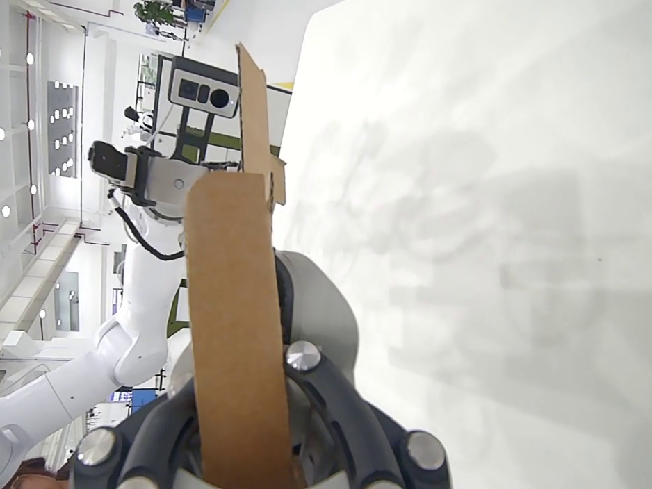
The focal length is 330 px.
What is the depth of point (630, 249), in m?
0.159
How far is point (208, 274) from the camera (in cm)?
8.8
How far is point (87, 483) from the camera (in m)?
0.062
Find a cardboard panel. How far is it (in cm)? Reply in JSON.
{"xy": [233, 312], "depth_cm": 8.6}
